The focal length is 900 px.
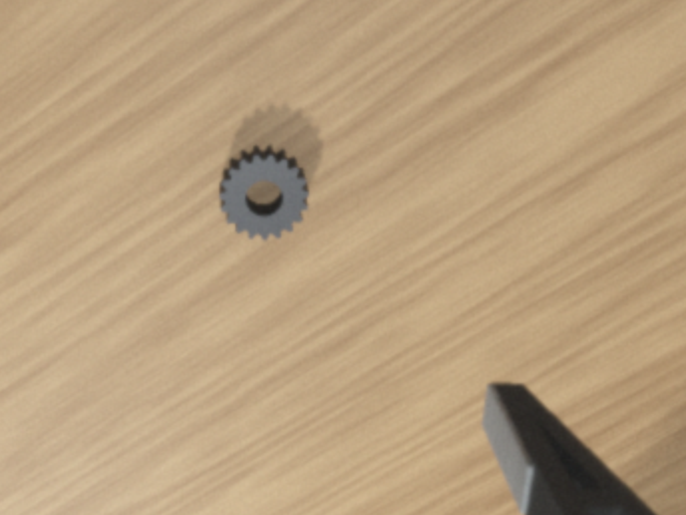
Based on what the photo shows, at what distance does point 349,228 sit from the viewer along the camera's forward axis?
253 millimetres

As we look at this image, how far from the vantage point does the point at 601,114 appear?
24.8 cm

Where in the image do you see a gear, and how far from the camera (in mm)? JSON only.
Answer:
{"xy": [274, 210], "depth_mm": 240}

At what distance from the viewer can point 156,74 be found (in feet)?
0.756

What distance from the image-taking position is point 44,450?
0.270 metres

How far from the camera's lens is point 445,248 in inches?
10.18

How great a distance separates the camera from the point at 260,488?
0.284 m

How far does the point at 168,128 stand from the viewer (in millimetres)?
236

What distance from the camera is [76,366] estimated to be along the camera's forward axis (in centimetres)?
26.0
